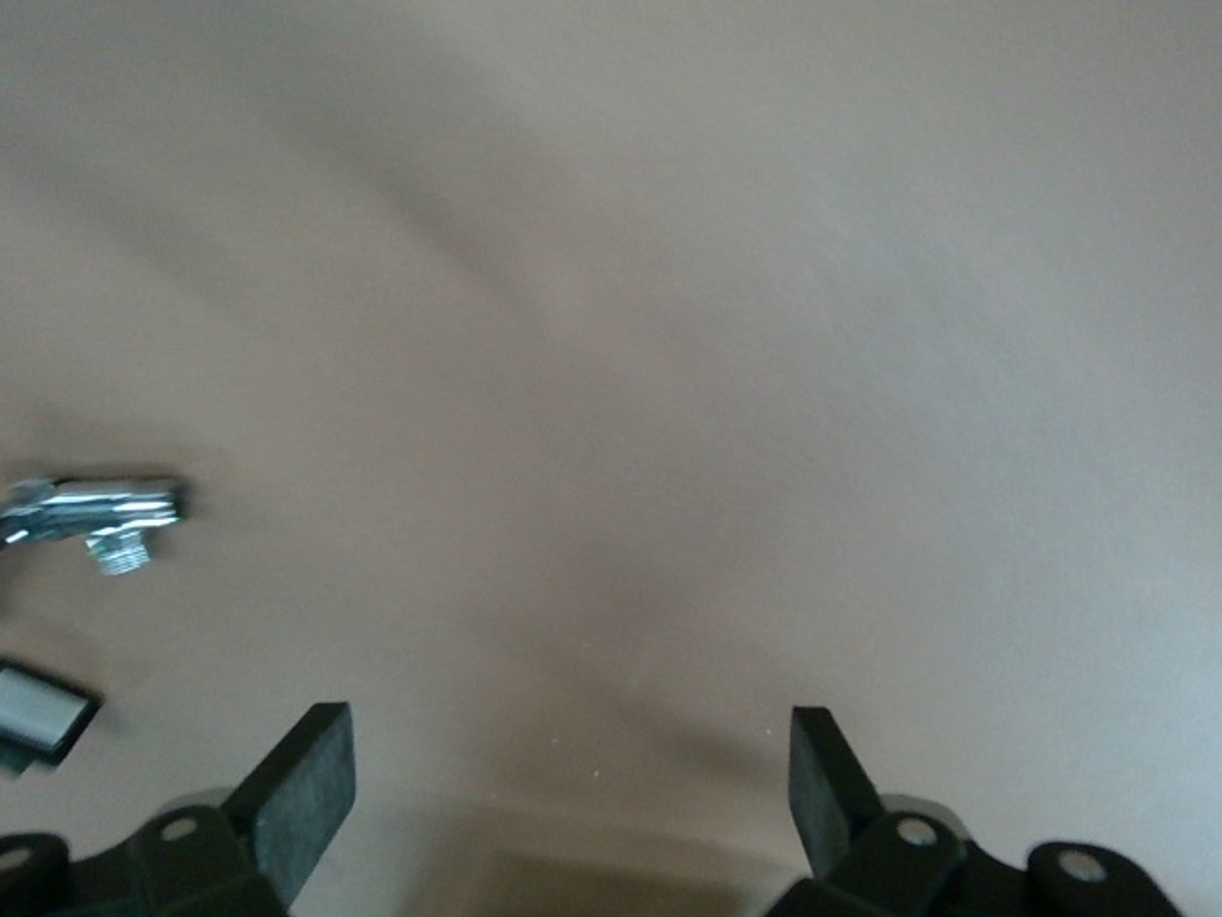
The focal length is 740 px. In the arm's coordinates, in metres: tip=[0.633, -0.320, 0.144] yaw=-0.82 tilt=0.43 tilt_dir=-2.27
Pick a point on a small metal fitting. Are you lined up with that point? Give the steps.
Small metal fitting: pixel (94, 514)
Spot straight below the gripper: (568, 436)
Offset right in the image ≈ -0.183 m
Offset up in the image ≈ -0.017 m
Image right, in the arm's axes = (cos(yaw), sin(yaw)) = (cos(-0.82), sin(-0.82)) = (0.682, -0.731)
Image up, in the arm's axes = (-sin(yaw), cos(yaw)) = (0.731, 0.682)
Move = offset right × image right + offset up × image up = -0.183 × (0.682, -0.731) + (-0.017) × (0.731, 0.682) = (-0.137, 0.122) m
Goal = tip + move = (0.633, -0.320) + (-0.137, 0.122) = (0.496, -0.198) m
Length of the move = √((-0.137)² + 0.122²) = 0.183 m
Lined up (within 0.02 m)? 0.183 ≥ 0.02, so no
